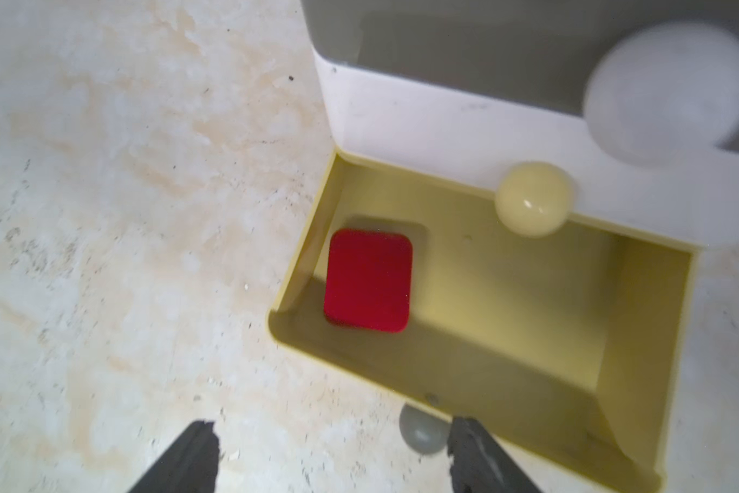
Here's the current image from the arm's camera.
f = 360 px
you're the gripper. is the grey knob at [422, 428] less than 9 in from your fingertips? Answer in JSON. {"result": true}
